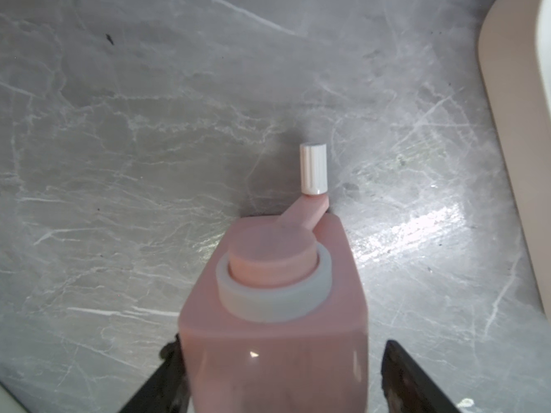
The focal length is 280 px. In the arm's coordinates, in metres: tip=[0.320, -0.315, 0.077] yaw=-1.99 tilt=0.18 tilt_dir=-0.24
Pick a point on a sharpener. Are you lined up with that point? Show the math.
Sharpener: at (276, 321)
Going straight down, the gripper lands at: (291, 356)
Error right in the image ≈ -0.003 m
Error up in the image ≈ 0.026 m
Image right, in the arm's axes = (cos(yaw), sin(yaw)) = (cos(-1.99), sin(-1.99)) = (-0.407, -0.913)
Image up, in the arm's axes = (-sin(yaw), cos(yaw)) = (0.913, -0.407)
Move = error right × image right + error up × image up = -0.003 × (-0.407, -0.913) + 0.026 × (0.913, -0.407) = (0.025, -0.008) m
New position = tip + move = (0.320, -0.315) + (0.025, -0.008) = (0.345, -0.323) m
Distance to move = √(0.025² + (-0.008)²) = 0.026 m
Lined up (within 0.02 m)? 0.026 ≥ 0.02, so no
